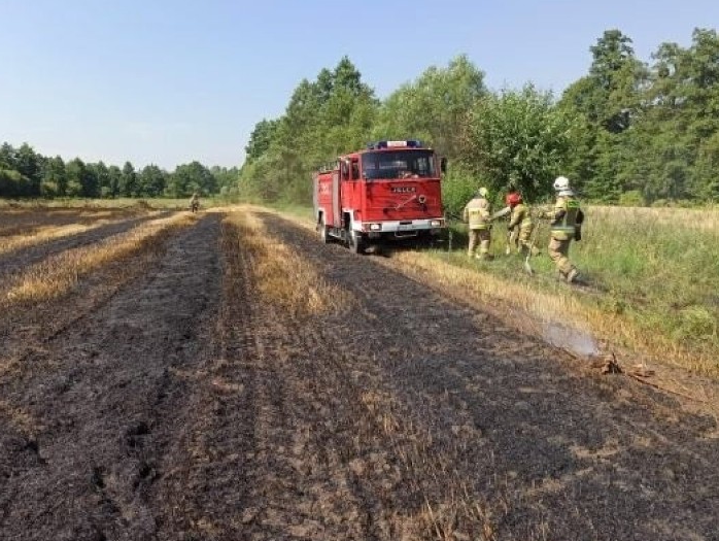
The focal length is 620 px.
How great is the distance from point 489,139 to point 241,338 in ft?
64.9

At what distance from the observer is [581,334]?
7.36 m

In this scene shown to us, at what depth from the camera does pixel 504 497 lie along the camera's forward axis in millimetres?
3515

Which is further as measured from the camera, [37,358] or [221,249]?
[221,249]

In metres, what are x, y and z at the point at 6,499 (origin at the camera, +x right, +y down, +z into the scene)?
(-2.00, 1.29, 3.56)

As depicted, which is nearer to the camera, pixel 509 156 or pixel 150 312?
pixel 150 312

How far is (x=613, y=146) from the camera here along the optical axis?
68.6 m

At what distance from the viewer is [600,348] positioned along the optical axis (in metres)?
6.69

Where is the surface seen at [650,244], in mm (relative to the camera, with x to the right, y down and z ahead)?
(6531, -581, 13924)

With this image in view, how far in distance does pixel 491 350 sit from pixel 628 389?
5.19 feet

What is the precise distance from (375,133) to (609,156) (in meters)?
38.0

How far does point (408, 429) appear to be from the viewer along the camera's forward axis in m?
4.52

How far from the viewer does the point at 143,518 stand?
332 centimetres

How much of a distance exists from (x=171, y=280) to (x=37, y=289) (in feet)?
7.80

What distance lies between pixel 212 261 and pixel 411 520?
12.7 meters

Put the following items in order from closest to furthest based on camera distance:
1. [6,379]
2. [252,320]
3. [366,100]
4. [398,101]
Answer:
1. [6,379]
2. [252,320]
3. [398,101]
4. [366,100]

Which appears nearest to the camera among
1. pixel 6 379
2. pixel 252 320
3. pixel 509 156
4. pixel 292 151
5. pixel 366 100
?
pixel 6 379

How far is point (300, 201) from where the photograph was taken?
58196 mm

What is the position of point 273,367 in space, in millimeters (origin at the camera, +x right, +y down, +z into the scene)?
(-853, 958, 6186)

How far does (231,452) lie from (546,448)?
2105 mm

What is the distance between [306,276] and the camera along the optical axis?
39.9 ft

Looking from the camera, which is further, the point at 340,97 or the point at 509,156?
the point at 340,97

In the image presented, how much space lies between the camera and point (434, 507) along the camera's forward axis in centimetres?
340
